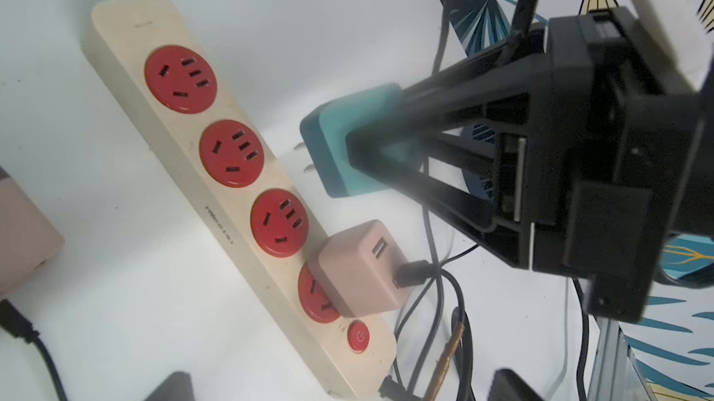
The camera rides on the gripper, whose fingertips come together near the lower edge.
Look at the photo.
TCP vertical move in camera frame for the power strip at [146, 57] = up
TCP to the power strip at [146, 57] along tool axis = 13 centimeters
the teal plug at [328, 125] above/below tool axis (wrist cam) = up 3 centimeters
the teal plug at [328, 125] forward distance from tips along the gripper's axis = 9 centimeters
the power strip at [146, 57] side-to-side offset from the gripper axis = left 10 centimeters
